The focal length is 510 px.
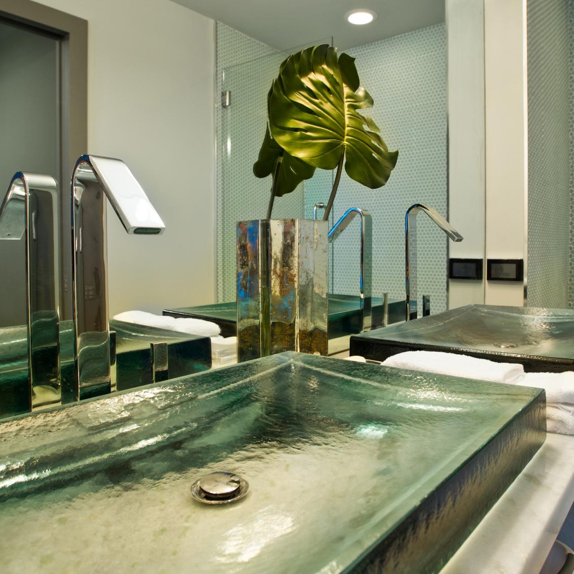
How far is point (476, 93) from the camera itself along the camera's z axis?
1848 millimetres

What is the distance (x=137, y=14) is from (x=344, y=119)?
117 cm

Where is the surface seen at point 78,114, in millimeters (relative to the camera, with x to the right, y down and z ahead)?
(-637, -527, 1558)

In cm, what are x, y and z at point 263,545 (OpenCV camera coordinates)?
(-2, 18, 35)

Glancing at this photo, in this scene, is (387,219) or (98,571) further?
(387,219)

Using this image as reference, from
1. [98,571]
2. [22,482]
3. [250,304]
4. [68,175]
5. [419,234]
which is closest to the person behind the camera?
[98,571]

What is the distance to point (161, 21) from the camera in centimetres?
188

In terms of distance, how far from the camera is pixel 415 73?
2.34 metres

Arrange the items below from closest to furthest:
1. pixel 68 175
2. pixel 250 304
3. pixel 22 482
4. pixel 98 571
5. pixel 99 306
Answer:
pixel 98 571, pixel 22 482, pixel 99 306, pixel 250 304, pixel 68 175

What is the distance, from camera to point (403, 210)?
2.38m

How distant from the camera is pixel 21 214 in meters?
0.60

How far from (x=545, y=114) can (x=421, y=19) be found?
73 centimetres

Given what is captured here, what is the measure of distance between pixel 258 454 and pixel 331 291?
1.02m

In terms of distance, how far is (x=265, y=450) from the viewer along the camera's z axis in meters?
0.53

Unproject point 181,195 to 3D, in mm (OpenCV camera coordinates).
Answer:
(-400, -348, 1932)

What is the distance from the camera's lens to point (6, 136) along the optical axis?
1197mm

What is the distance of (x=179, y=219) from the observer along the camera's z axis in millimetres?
1936

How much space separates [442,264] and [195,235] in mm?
1092

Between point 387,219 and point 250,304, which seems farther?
point 387,219

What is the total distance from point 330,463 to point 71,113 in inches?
56.0

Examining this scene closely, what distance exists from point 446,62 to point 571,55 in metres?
0.65

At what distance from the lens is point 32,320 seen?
0.61 metres

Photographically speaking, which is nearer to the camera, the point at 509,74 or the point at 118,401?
the point at 118,401
